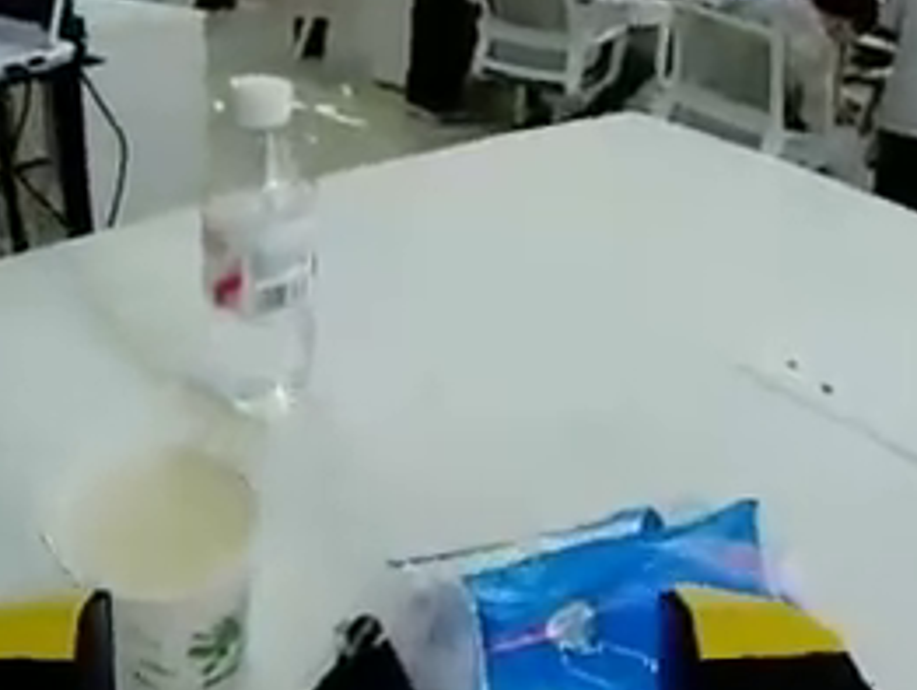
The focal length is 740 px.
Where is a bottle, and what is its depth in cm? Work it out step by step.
Pixel: (264, 197)
Opposite edges: (204, 243), (313, 243)
Size in pixels = 313 − 204 = 109 px
True size ≈ 5.4 cm
Distance from the camera = focal length × true size / size in pixels = 740 × 5.4 / 109 = 36.7 cm
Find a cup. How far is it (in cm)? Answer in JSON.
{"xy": [152, 530], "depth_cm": 21.5}
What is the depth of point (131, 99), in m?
1.950
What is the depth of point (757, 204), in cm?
78.3
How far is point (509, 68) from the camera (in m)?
2.975
